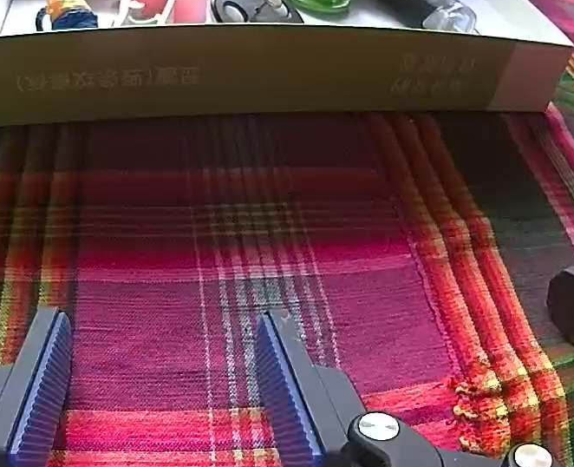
- farther one between pixel column 326, row 118 and pixel column 464, row 387: Pixel column 326, row 118
- camera-to-pixel column 86, row 408 distance: 11.1 centimetres
- depth to pixel column 564, row 53: 19.1 centimetres
- measured distance pixel column 86, row 408 to pixel column 464, row 387: 9.4 centimetres
